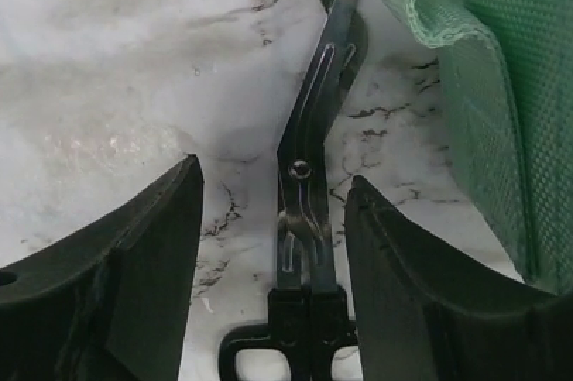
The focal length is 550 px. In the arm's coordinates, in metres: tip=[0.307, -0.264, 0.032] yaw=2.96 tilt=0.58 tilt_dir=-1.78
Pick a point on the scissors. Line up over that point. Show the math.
Scissors: pixel (308, 326)
Going straight down, the gripper lands at: (266, 163)
Offset right in the picture ≈ 0.013 m
Offset up in the picture ≈ -0.057 m
Picture right, in the arm's axes = (cos(yaw), sin(yaw)) = (cos(2.96), sin(2.96)) = (-0.984, 0.181)
Picture up, in the arm's axes = (-sin(yaw), cos(yaw)) = (-0.181, -0.984)
Move = offset right × picture right + offset up × picture up = 0.013 × (-0.984, 0.181) + (-0.057) × (-0.181, -0.984) = (-0.002, 0.058) m
New position = tip + move = (0.307, -0.264) + (-0.002, 0.058) = (0.305, -0.206) m
Length of the move = √((-0.002)² + 0.058²) = 0.058 m
Lined up to begin with (within 0.02 m)? 0.058 ≥ 0.02, so no
